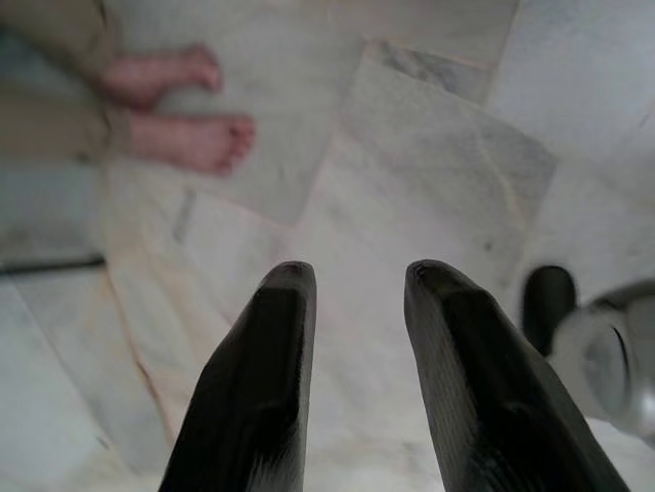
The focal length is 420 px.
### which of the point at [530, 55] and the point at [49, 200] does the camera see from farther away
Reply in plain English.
The farther one is the point at [49, 200].

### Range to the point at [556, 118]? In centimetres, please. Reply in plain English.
Close to 57.7 cm.

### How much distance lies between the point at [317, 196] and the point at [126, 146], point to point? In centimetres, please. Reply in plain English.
The distance is about 30.0 cm.

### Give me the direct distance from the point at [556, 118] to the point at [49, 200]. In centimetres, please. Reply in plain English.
That's roughly 90.5 cm.

